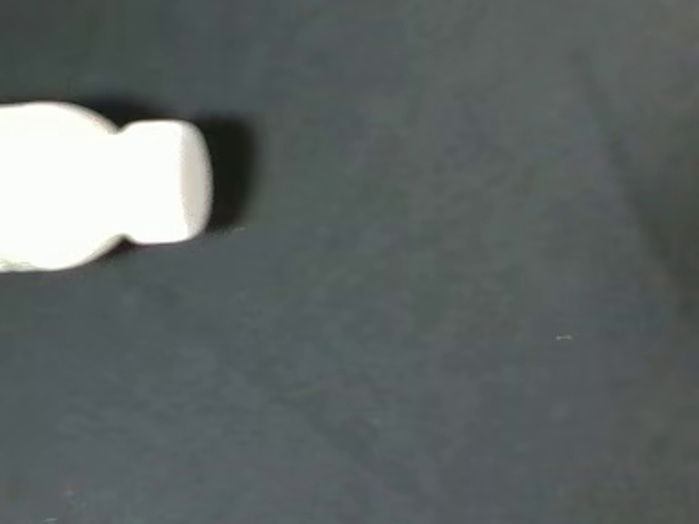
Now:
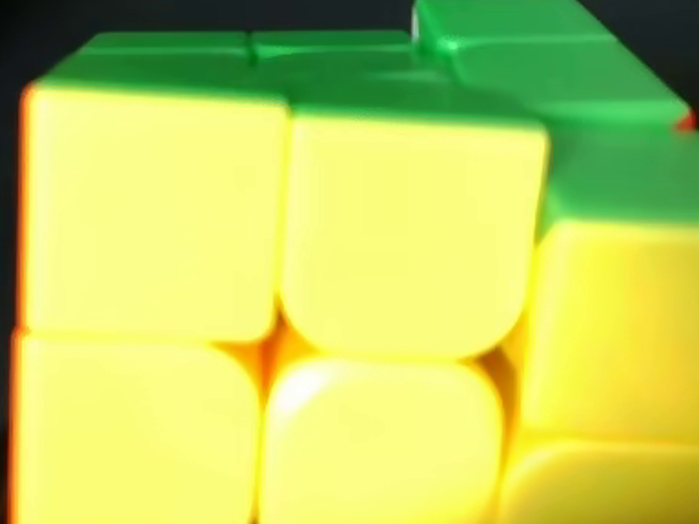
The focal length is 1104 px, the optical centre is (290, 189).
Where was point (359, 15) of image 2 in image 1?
out of view
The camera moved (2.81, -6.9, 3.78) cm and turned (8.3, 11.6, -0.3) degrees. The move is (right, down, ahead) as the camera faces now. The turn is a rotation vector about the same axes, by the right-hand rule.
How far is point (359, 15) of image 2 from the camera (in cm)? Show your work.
In image 1: out of view, so can't triangulate
Depth by eye ≈ 39.8 cm
